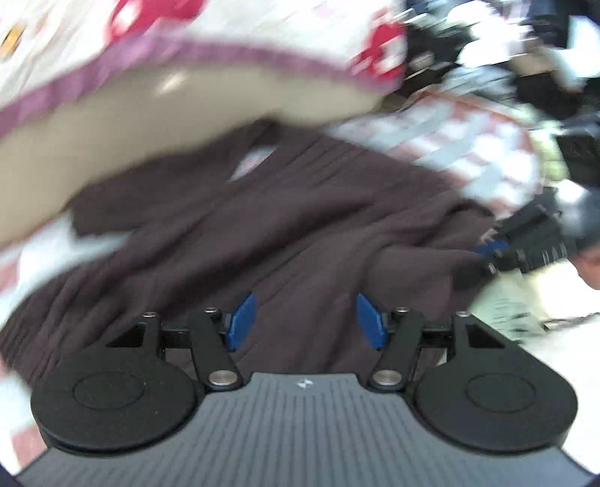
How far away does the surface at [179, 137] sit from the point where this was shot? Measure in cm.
~41.3 centimeters
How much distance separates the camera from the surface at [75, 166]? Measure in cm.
~29.3 centimeters
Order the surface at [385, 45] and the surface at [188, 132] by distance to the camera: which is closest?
The surface at [188, 132]
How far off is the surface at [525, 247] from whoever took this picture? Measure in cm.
~17.7 centimeters
